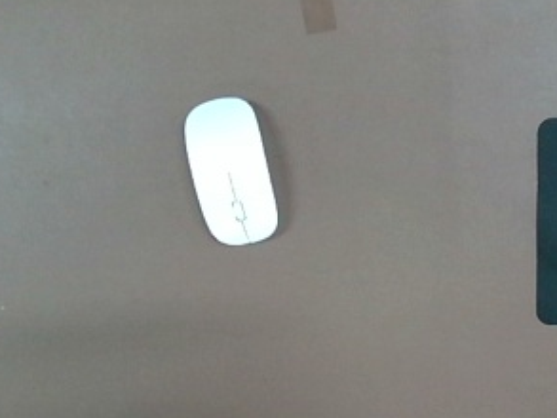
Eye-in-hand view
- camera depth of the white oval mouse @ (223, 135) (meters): 0.564
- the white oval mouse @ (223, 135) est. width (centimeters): 6.0
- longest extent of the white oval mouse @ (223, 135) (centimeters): 11.4
